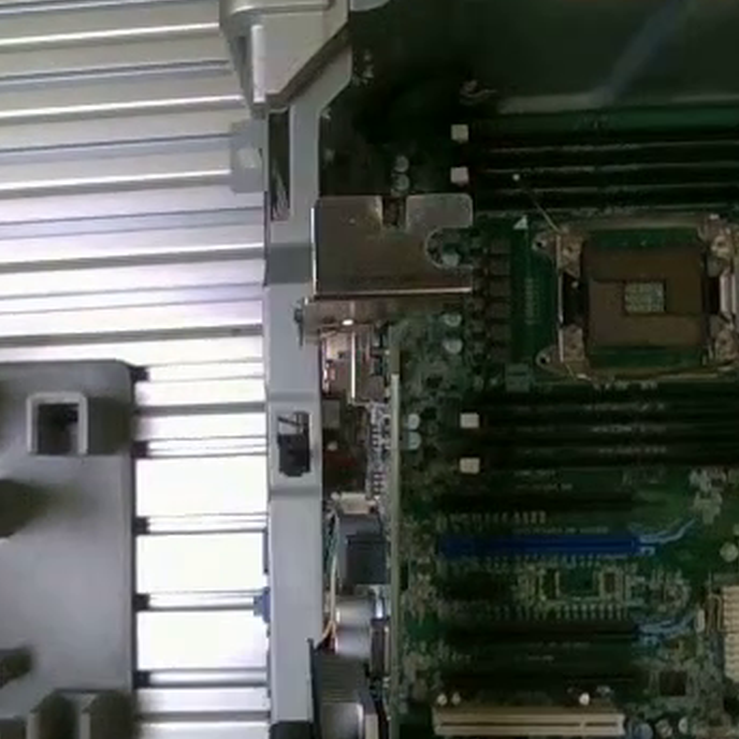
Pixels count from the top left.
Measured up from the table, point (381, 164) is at 27 mm.
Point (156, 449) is 0 mm above the table.
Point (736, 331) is 30 mm above the table.
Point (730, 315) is 31 mm above the table.
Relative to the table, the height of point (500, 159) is 29 mm.
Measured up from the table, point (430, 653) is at 22 mm.
